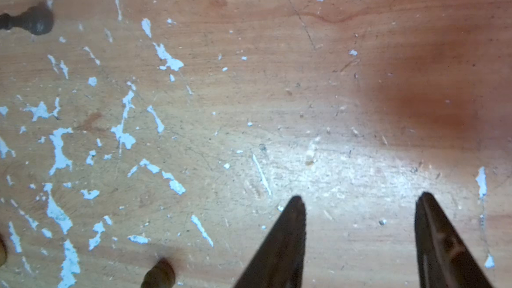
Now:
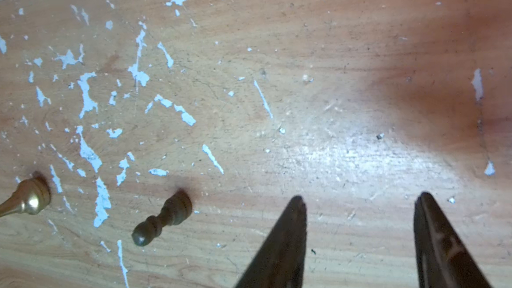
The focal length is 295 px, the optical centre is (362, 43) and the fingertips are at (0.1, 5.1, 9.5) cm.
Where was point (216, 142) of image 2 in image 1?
[207, 214]
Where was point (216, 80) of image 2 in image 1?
[211, 151]
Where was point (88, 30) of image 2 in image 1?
[67, 84]
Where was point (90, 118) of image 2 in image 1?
[62, 176]
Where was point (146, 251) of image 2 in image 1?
out of view
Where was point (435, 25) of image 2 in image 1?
[443, 122]
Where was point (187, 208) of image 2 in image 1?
[170, 279]
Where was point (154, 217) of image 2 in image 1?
out of view
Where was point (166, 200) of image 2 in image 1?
[147, 272]
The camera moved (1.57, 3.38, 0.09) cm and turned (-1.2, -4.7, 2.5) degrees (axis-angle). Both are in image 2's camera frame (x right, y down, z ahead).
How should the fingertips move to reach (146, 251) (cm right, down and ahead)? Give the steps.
Same point in image 1: out of view, so can't triangulate
Depth: about 19.8 cm
Right of the camera: about -14.6 cm
Down from the camera: about 13.1 cm
Offset = (right, down, depth) - fingertips = (-14.6, 13.1, 19.8) - (0.1, 5.1, 9.5) = (-14.7, 8.0, 10.3) cm
Between the fingers? no
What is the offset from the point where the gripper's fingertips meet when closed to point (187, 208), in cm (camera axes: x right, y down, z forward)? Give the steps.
Same point in image 1: (170, 279)
Lens distortion: small
With the camera's turn undone = (170, 279) rotated by (1.2, 4.7, -2.5) degrees = (215, 266)
Disparity in y = 266 - 208 = 58 px
Pixels from centre = 266 - 43 = 223 px
Depth = (focal length * move down - pixels from centre * move ahead) / disparity = (295 * 3.38 - 223 * 0.09) / 58 = (997.1 - 20.07) / 58 = 977.03 / 58 = 16.8 cm
Right of the camera: about -10.0 cm
Down from the camera: about 8.8 cm
Offset = (right, down, depth) - fingertips = (-10.0, 8.8, 16.8) - (0.1, 5.1, 9.5) = (-10.1, 3.7, 7.3) cm
Between the fingers? no
